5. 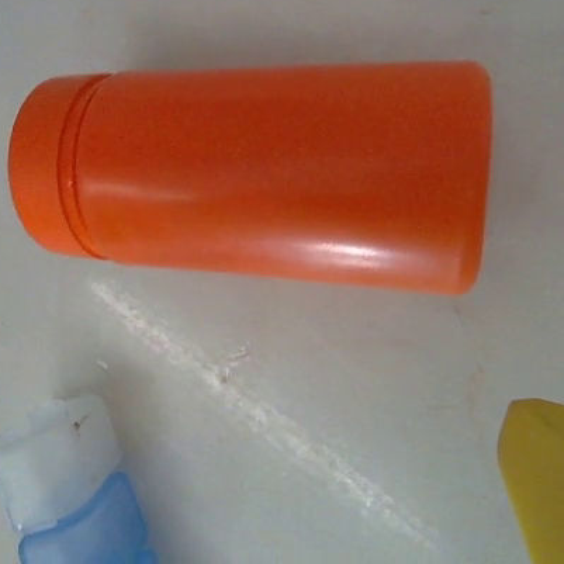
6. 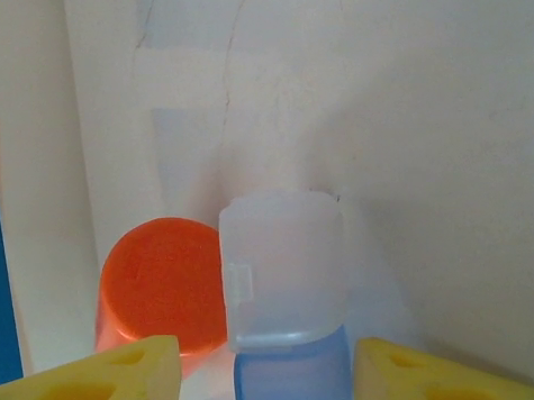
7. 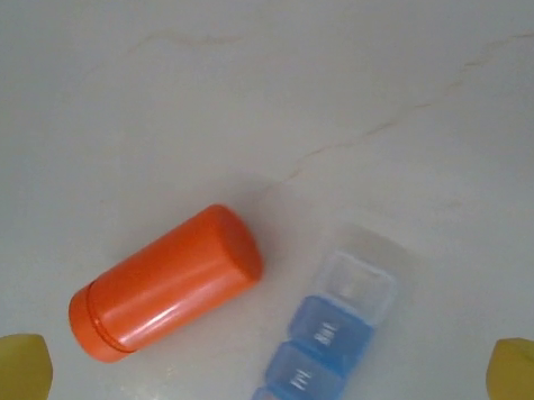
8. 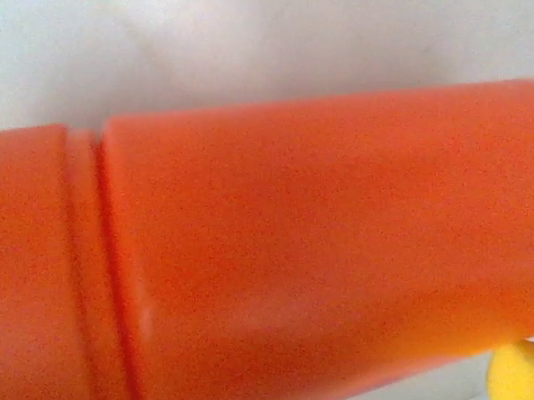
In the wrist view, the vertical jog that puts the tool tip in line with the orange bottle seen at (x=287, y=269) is 36 mm up.
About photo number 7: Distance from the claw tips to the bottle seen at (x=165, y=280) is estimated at 153 mm.
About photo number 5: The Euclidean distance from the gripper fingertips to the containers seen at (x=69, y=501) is 101 mm.
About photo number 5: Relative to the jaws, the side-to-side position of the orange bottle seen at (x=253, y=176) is 2 mm right.
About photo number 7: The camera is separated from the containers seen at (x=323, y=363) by 232 mm.
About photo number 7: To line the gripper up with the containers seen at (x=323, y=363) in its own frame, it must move 109 mm down.
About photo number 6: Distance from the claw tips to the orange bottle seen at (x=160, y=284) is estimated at 66 mm.
